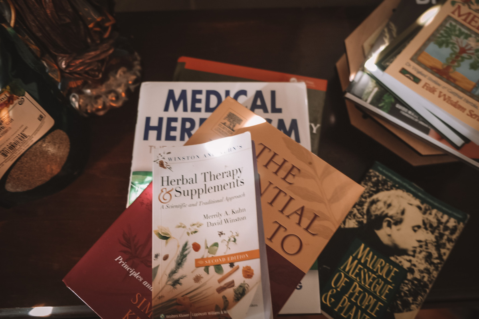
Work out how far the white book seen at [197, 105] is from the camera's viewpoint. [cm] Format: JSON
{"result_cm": 39.5}

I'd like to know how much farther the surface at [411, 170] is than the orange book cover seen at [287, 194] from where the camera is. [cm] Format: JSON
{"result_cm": 8.5}

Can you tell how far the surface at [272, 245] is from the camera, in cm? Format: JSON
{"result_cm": 29.3}

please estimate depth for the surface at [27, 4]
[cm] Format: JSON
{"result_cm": 27.8}

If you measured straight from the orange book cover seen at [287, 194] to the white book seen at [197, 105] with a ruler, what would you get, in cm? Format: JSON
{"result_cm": 17.4}

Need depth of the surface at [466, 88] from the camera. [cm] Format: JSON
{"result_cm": 35.4}

